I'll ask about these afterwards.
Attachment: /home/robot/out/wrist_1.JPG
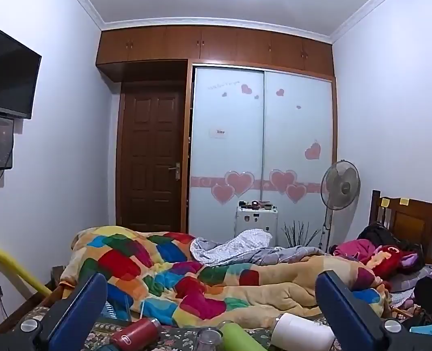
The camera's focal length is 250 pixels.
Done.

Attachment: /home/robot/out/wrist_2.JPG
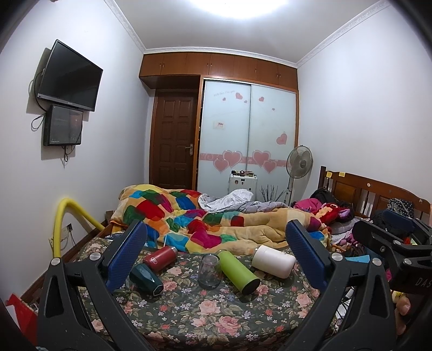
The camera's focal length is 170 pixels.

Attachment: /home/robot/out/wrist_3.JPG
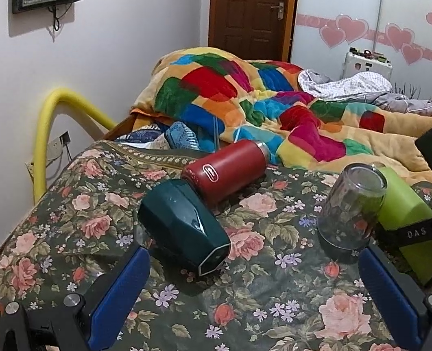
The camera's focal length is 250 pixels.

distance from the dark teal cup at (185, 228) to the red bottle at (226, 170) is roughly ten centimetres
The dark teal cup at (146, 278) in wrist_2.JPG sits thirty-five centimetres from the camera.
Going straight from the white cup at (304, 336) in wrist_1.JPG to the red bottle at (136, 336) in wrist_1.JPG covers thirty-five centimetres.
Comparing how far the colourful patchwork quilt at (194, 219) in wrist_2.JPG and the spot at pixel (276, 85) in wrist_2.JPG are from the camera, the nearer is the colourful patchwork quilt at (194, 219) in wrist_2.JPG.
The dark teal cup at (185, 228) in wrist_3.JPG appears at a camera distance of twenty-two centimetres.
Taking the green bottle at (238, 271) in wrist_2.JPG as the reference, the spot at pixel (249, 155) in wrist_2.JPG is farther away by one hundred ninety-six centimetres.
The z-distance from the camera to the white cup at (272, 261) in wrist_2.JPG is forty-four centimetres.
